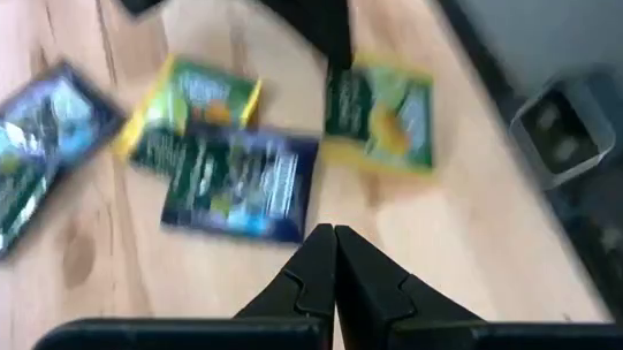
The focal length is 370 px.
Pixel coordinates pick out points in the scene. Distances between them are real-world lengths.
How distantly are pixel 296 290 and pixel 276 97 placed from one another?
0.172 m

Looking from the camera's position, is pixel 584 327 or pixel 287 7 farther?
pixel 287 7

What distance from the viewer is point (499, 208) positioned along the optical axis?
19.7 centimetres

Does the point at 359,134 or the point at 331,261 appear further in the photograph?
the point at 359,134

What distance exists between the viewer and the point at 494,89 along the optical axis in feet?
0.736

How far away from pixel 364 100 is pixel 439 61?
57 mm

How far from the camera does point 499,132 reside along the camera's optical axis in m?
0.214

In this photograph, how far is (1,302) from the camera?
0.180 m

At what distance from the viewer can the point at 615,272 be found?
180 millimetres

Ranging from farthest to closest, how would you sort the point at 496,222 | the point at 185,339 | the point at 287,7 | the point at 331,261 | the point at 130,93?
1. the point at 130,93
2. the point at 496,222
3. the point at 287,7
4. the point at 331,261
5. the point at 185,339

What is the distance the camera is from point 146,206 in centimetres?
19.9

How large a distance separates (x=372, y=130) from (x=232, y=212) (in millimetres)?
89

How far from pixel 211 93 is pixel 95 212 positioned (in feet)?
0.300

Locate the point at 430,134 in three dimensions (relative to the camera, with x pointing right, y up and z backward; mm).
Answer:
(67, 23, -211)

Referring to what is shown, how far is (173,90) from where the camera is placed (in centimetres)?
22.0

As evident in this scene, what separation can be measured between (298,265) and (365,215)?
0.123 metres

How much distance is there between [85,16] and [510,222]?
0.293 meters

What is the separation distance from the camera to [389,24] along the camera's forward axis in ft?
0.800

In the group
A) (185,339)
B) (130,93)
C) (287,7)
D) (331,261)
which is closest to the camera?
(185,339)

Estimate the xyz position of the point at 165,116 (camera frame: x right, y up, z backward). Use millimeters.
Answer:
(-85, 34, -214)

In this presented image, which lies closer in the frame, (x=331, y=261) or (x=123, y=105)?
(x=331, y=261)

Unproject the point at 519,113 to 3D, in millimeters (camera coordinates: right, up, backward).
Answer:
(113, 33, -203)

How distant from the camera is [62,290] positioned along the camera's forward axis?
18.2 cm
